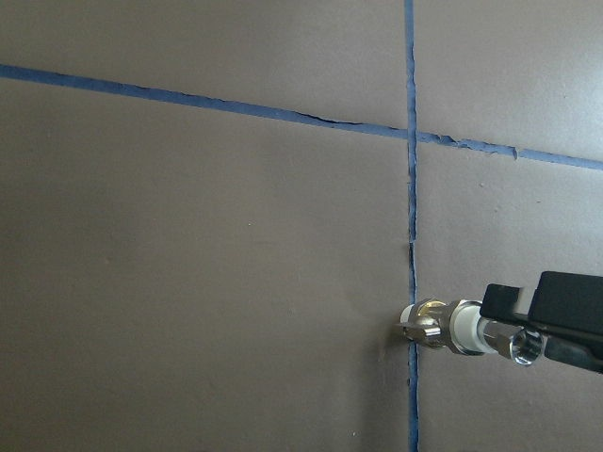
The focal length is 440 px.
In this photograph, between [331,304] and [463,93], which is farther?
[463,93]

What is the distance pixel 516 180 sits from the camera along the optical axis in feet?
1.51

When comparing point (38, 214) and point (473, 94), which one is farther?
point (473, 94)

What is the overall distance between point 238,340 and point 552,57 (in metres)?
0.47

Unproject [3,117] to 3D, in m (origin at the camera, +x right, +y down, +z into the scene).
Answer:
(-0.218, -0.081, 0.318)

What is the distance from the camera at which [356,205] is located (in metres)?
0.40

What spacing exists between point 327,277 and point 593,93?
0.40 metres

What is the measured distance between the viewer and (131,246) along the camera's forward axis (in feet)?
1.10

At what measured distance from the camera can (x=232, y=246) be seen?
0.36 metres

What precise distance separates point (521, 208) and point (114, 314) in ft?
1.31

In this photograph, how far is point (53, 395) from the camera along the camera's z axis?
0.999 feet

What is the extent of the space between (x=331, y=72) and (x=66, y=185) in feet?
0.81

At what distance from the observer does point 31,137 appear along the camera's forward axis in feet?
1.06

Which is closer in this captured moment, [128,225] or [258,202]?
[128,225]

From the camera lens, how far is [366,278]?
39.1 cm

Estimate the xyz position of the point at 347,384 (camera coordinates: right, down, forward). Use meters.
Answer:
(0.038, 0.133, 0.372)

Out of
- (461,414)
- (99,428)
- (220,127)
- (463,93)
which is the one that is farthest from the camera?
(463,93)

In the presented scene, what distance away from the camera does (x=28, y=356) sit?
303 millimetres

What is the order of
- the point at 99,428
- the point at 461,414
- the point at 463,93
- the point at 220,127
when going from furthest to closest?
1. the point at 463,93
2. the point at 461,414
3. the point at 220,127
4. the point at 99,428

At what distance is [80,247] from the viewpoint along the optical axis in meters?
0.32

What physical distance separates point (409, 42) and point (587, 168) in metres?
0.25

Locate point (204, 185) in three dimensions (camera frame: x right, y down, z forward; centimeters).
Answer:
(-7.9, -3.5, 35.8)

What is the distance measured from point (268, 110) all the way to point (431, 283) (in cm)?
21.9
